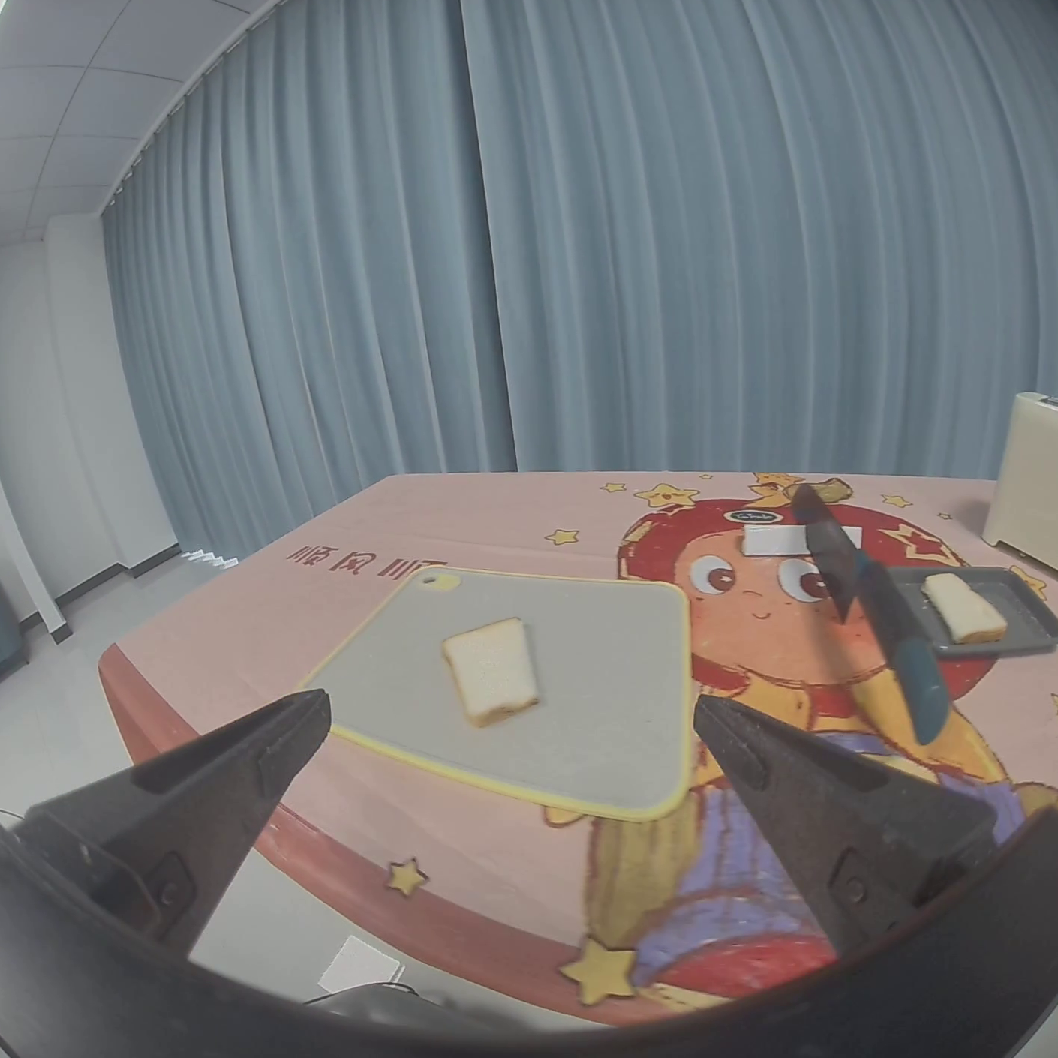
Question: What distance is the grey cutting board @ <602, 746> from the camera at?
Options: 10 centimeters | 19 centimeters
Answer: 19 centimeters

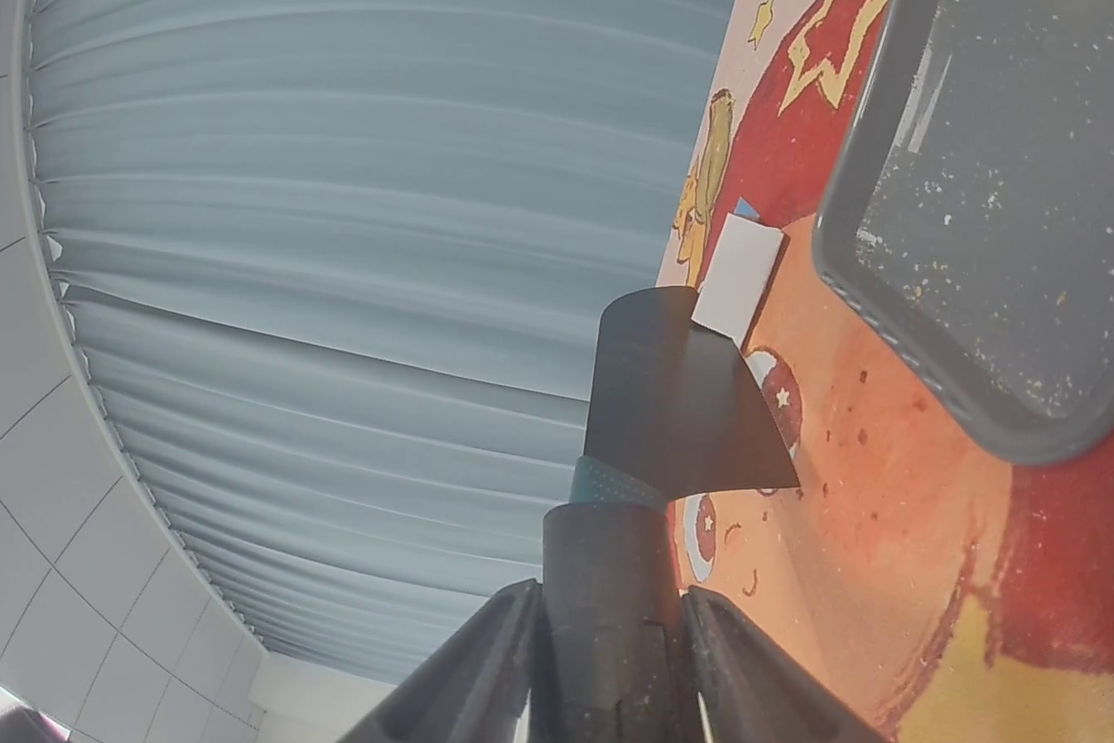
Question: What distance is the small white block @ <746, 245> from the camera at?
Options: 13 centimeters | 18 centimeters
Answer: 18 centimeters

